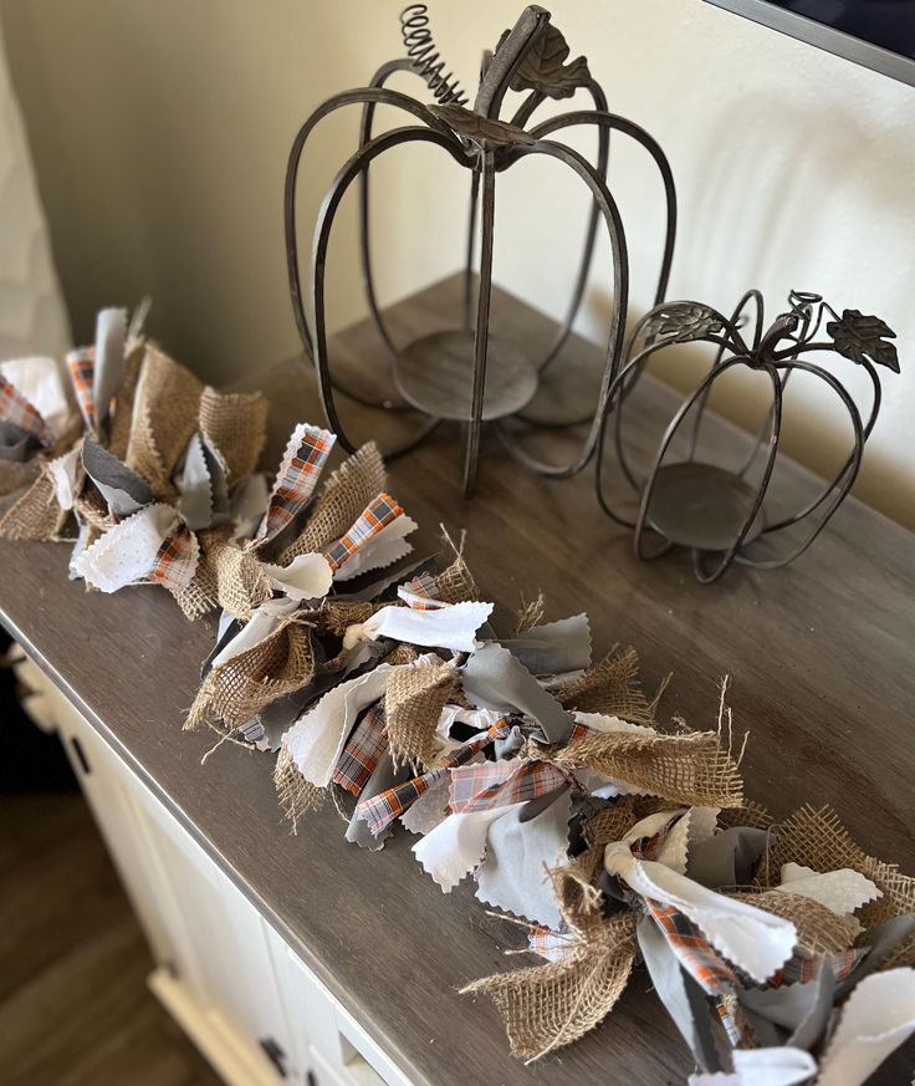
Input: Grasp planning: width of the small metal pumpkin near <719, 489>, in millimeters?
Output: Width-wise, the small metal pumpkin near <719, 489> comes in at 198 millimeters.
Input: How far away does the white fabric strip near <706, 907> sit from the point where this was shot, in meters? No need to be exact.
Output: The white fabric strip near <706, 907> sits 0.79 meters from the camera.
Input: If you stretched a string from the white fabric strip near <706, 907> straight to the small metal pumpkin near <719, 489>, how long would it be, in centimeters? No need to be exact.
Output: The distance separating the white fabric strip near <706, 907> and the small metal pumpkin near <719, 489> is roughly 35 centimeters.
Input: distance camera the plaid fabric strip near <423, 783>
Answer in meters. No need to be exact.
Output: The plaid fabric strip near <423, 783> lies at roughly 0.87 meters from the camera.
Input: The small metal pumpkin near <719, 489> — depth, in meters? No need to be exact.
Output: Relative to the camera, the small metal pumpkin near <719, 489> sits at a depth of 1.06 meters.
